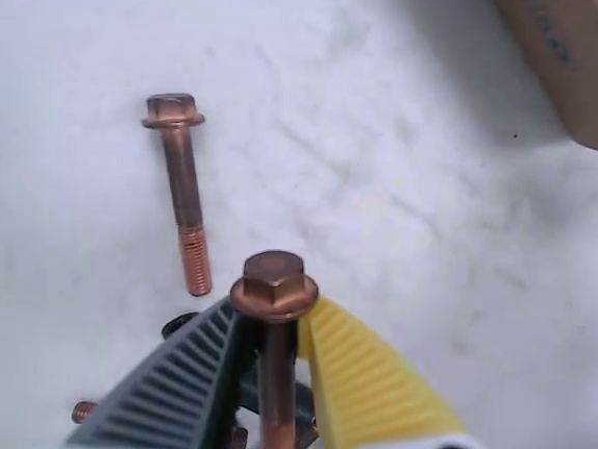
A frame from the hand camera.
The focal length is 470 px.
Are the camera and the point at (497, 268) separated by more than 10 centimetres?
Yes
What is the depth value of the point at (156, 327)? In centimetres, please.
~20.9 centimetres
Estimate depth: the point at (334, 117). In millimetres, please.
~175 millimetres
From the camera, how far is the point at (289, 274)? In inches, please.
~4.5 inches
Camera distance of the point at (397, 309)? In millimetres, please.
~195 millimetres
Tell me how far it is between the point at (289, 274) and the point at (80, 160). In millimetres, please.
~120 millimetres
